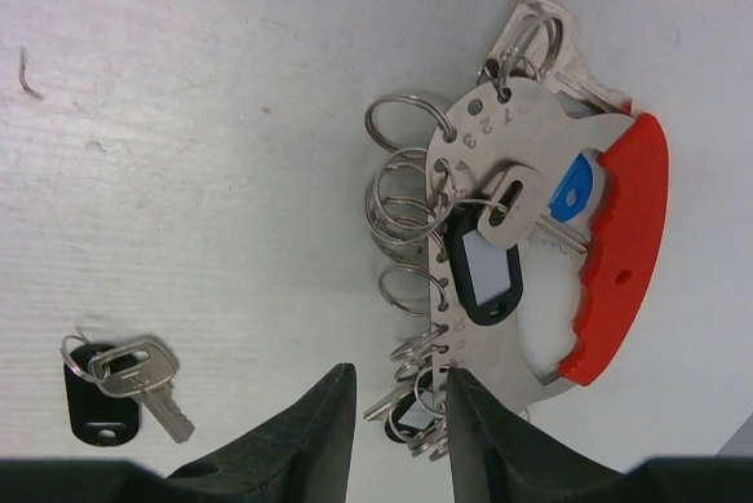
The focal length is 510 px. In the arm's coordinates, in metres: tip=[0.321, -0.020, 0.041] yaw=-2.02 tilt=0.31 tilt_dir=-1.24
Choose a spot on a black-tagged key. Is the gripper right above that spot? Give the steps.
Black-tagged key: pixel (105, 420)
Going straight down, the gripper lands at: (377, 298)
Gap right in the picture ~ -0.102 m
Gap up in the picture ~ -0.038 m
Picture right, in the arm's axes = (cos(yaw), sin(yaw)) = (cos(-2.02), sin(-2.02)) = (-0.434, -0.901)
Picture up, in the arm's axes = (-sin(yaw), cos(yaw)) = (0.901, -0.434)
Move = gap right * picture right + gap up * picture up = -0.102 * (-0.434, -0.901) + (-0.038) * (0.901, -0.434) = (0.010, 0.108) m
New position = tip + move = (0.321, -0.020) + (0.010, 0.108) = (0.331, 0.088) m
Length of the move = sqrt(0.010**2 + 0.108**2) = 0.108 m
Lined up (within 0.02 m)? 0.108 >= 0.02, so no
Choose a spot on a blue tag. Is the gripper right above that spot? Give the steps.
Blue tag: pixel (572, 194)
Going straight down, the gripper lands at: (377, 298)
Gap right in the picture ~ 0.065 m
Gap up in the picture ~ 0.036 m
Picture right, in the arm's axes = (cos(yaw), sin(yaw)) = (cos(-2.02), sin(-2.02)) = (-0.434, -0.901)
Picture up, in the arm's axes = (-sin(yaw), cos(yaw)) = (0.901, -0.434)
Move = gap right * picture right + gap up * picture up = 0.065 * (-0.434, -0.901) + 0.036 * (0.901, -0.434) = (0.004, -0.074) m
New position = tip + move = (0.321, -0.020) + (0.004, -0.074) = (0.325, -0.094) m
Length of the move = sqrt(0.004**2 + (-0.074)**2) = 0.074 m
Lined up (within 0.02 m)? 0.074 >= 0.02, so no
